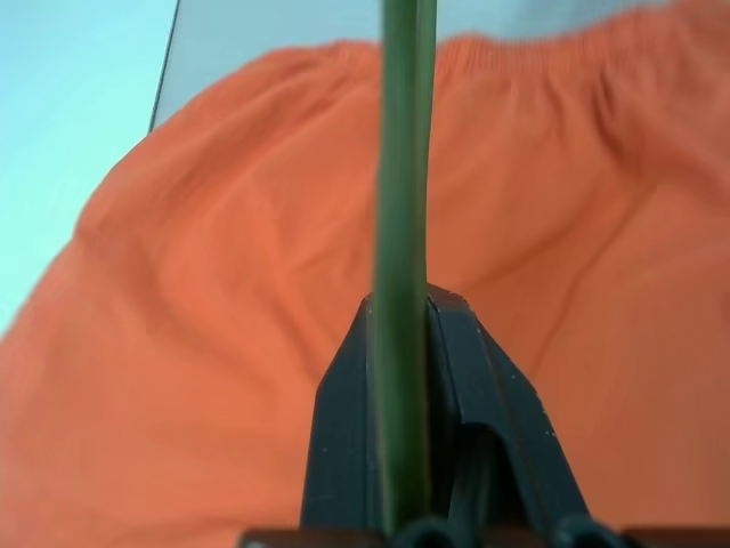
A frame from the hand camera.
Question: What's the distance to the spot at pixel (371, 97) from the camera position, in inches?
Answer: 10 inches

Question: Which is closer to where the photo was taken from, the spot at pixel (175, 23) or the spot at pixel (522, 388)?
Answer: The spot at pixel (522, 388)

Question: How far off is the spot at pixel (105, 446) from whoever took this picture, in inches?
Answer: 9 inches

